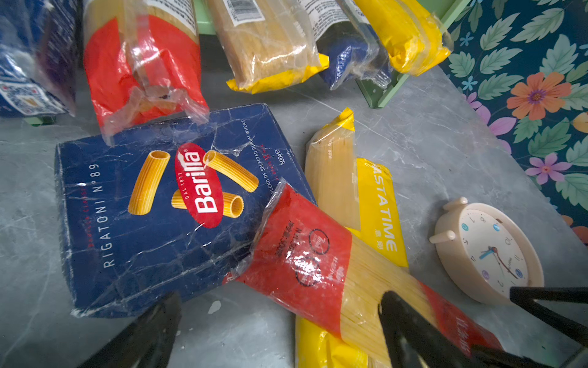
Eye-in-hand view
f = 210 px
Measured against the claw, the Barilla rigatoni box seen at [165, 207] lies left.
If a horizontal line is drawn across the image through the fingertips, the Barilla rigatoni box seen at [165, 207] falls above it.
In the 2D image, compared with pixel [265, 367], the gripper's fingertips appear higher.
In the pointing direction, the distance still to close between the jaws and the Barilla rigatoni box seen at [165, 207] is 91 mm.
